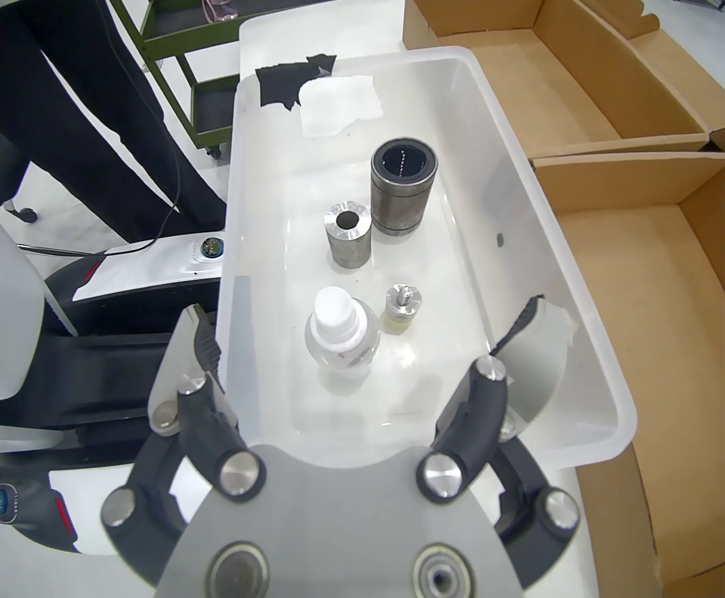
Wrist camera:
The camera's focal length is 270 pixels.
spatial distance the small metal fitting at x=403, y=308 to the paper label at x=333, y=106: 19.5 centimeters
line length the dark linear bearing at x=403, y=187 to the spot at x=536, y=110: 25.3 centimeters
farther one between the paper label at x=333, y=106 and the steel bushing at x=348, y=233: The paper label
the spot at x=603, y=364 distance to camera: 12.0 centimeters
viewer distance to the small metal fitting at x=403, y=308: 18.9 centimeters
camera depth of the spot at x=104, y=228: 107.2 centimeters
